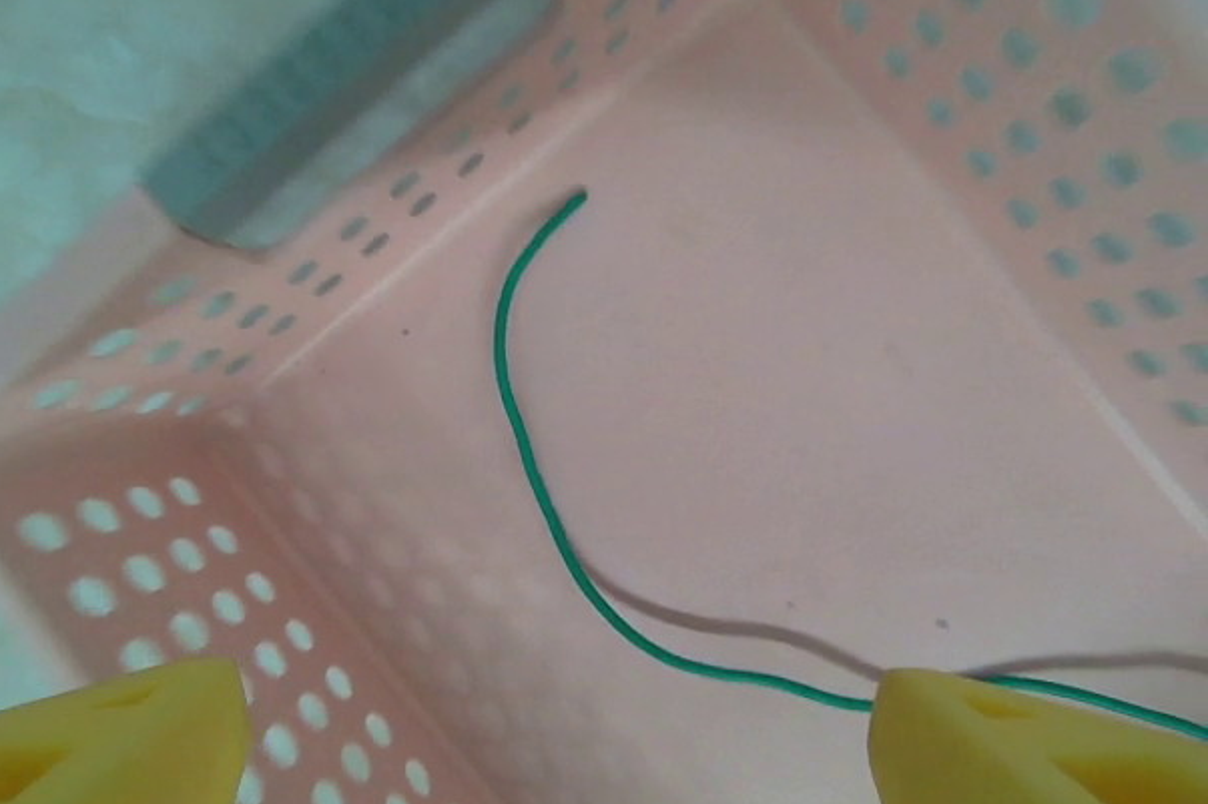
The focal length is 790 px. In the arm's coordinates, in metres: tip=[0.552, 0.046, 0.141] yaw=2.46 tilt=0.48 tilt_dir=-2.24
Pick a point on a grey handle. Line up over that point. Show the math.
Grey handle: pixel (344, 87)
Going straight down, the gripper lands at: (560, 560)
Offset right in the image: about -0.036 m
Offset up in the image: about 0.088 m
Image right, in the arm's axes = (cos(yaw), sin(yaw)) = (cos(2.46), sin(2.46)) = (-0.777, 0.630)
Image up, in the arm's axes = (-sin(yaw), cos(yaw)) = (-0.630, -0.777)
Move = offset right * image right + offset up * image up = -0.036 * (-0.777, 0.630) + 0.088 * (-0.630, -0.777) = (-0.027, -0.091) m
Target = tip + move = (0.552, 0.046) + (-0.027, -0.091) = (0.525, -0.045) m
Distance to move = sqrt((-0.027)^2 + (-0.091)^2) = 0.095 m
Lined up already (within 0.02 m)? 0.095 >= 0.02, so no
